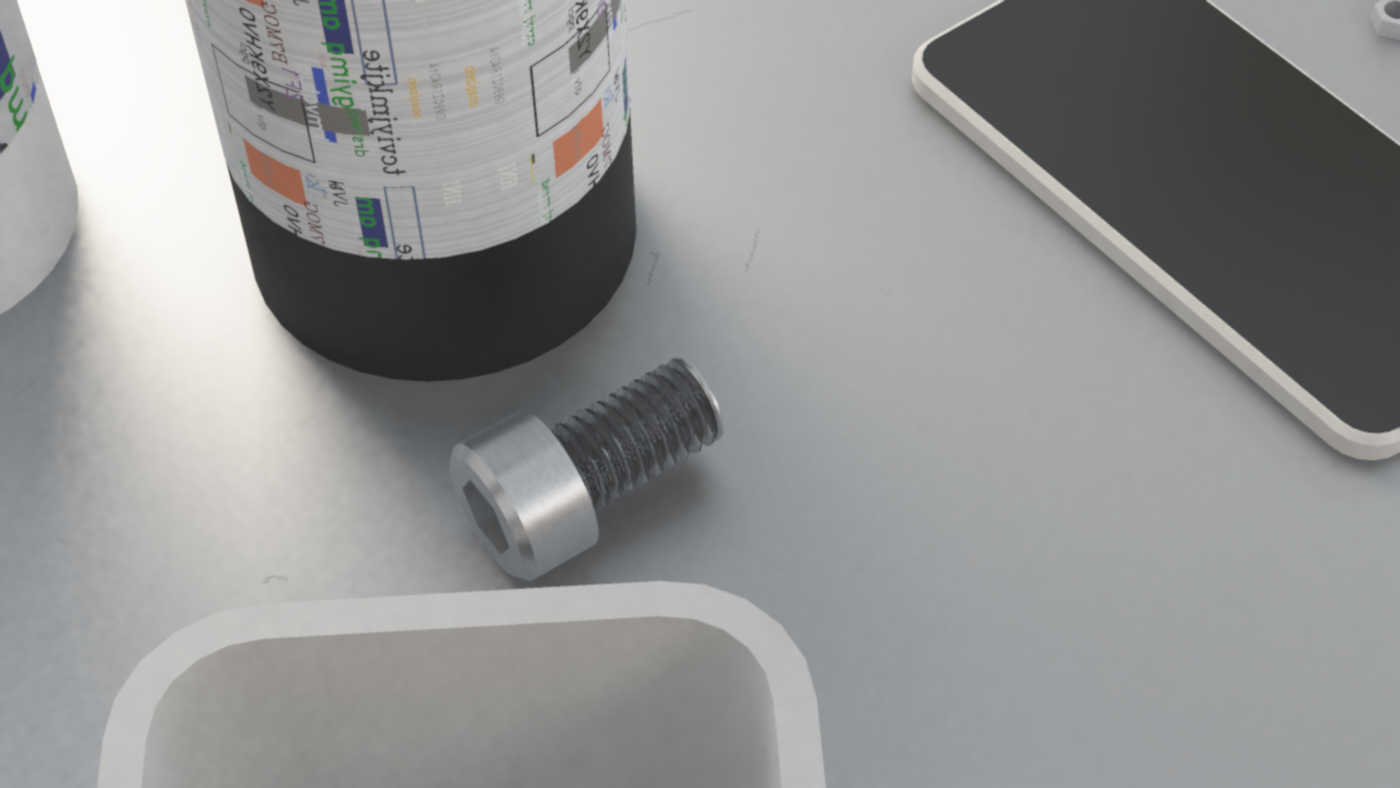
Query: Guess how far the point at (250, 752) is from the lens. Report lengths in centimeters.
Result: 38.3
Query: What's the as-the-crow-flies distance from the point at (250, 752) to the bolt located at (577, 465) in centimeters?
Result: 10.2
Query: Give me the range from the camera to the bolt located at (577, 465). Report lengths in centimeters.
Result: 46.0
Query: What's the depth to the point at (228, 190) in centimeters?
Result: 53.9
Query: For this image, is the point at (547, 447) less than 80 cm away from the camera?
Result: Yes.
